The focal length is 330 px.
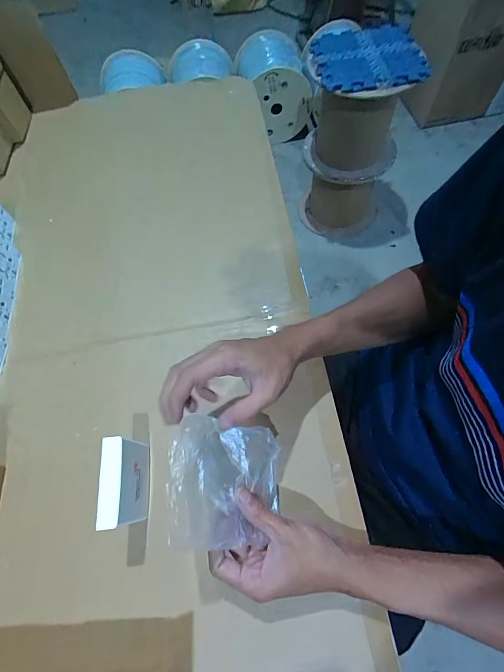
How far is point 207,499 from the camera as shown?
1.036ft

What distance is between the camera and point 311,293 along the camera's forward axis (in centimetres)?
138.6

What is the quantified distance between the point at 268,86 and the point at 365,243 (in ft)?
2.863

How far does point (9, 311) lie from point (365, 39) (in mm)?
1274

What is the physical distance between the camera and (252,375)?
1.063 ft

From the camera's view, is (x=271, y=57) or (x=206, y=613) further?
(x=271, y=57)

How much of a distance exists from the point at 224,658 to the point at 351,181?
1.390 meters

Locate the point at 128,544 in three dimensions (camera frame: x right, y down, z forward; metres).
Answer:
(-0.143, 0.242, 0.385)

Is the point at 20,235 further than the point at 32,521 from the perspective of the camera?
Yes

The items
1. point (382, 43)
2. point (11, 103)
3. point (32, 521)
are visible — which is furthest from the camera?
point (382, 43)

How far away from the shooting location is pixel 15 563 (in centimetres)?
37.9

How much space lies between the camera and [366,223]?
1565 millimetres

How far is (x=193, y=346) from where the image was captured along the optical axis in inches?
19.50

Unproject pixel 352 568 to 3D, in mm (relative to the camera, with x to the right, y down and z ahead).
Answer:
(94, 218, 311)

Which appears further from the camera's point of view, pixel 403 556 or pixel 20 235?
pixel 20 235

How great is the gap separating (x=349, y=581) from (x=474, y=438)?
0.607 ft

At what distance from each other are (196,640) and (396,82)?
4.358 ft

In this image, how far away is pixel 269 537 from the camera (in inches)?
12.78

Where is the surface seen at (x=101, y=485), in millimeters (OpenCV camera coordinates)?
(-153, 152, 337)

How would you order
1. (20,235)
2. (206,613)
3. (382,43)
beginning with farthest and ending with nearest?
(382,43) → (20,235) → (206,613)

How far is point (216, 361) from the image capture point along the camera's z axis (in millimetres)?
315

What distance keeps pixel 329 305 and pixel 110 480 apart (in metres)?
1.175

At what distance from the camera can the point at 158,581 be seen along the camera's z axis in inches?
14.52
